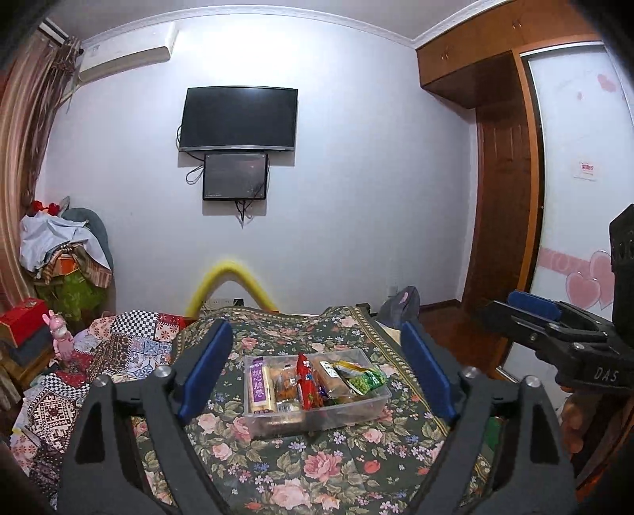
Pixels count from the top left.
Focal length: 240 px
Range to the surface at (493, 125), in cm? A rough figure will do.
about 152 cm
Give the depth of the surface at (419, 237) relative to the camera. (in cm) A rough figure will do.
about 187 cm
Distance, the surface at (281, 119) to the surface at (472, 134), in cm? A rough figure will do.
about 180 cm
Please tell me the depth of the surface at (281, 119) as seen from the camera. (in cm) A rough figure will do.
about 131 cm
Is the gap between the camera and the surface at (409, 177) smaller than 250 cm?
yep
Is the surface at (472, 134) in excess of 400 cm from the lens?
nope
